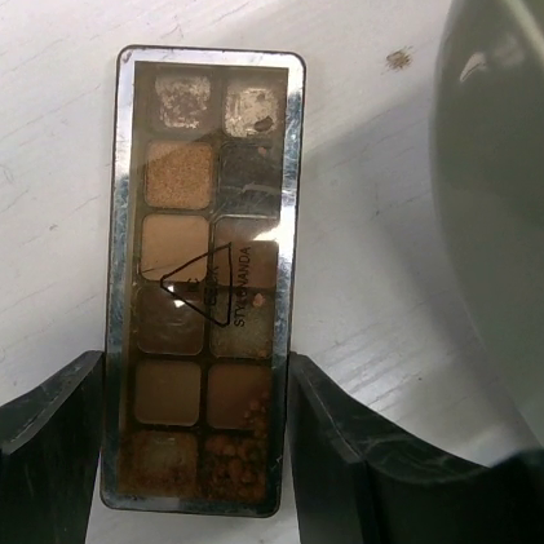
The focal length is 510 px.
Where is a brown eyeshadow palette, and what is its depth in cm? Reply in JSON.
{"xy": [208, 119], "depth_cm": 13.9}
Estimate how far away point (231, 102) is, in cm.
13.8
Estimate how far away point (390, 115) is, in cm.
14.4
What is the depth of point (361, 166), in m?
0.14
